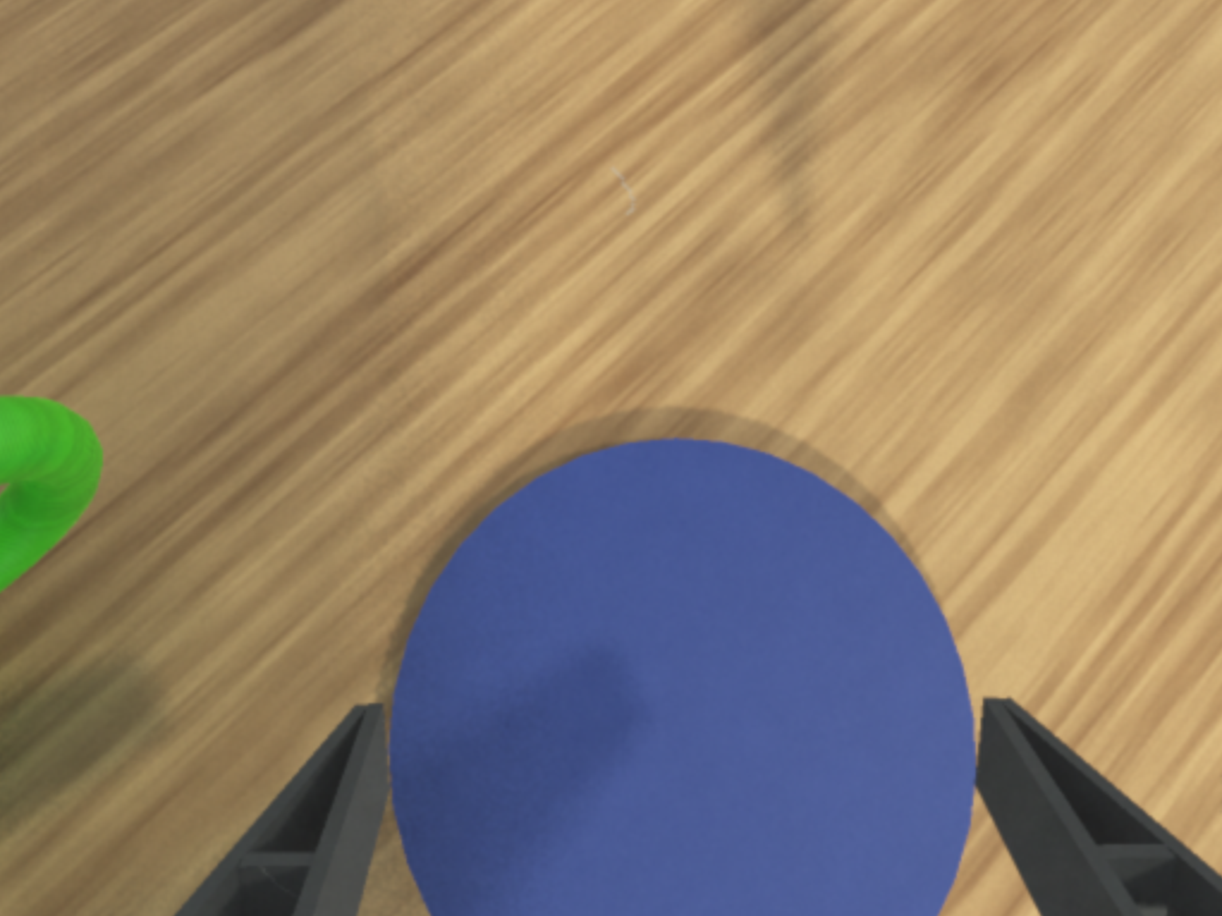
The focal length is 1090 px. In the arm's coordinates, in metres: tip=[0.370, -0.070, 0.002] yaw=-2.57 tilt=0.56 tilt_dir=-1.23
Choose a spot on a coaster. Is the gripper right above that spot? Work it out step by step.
Coaster: pixel (682, 706)
Spot straight below the gripper: (616, 720)
Gap right in the image ≈ 0.011 m
Gap up in the image ≈ 0.002 m
Image right, in the arm's axes = (cos(yaw), sin(yaw)) = (cos(-2.57), sin(-2.57)) = (-0.841, -0.541)
Image up, in the arm's axes = (-sin(yaw), cos(yaw)) = (0.541, -0.841)
Move = gap right * image right + gap up * image up = 0.011 * (-0.841, -0.541) + 0.002 * (0.541, -0.841) = (-0.008, -0.008) m
Target = tip + move = (0.370, -0.070) + (-0.008, -0.008) = (0.362, -0.078) m
Length of the move = sqrt((-0.008)^2 + (-0.008)^2) = 0.011 m
Lined up (within 0.02 m)? 0.011 < 0.02, so yes
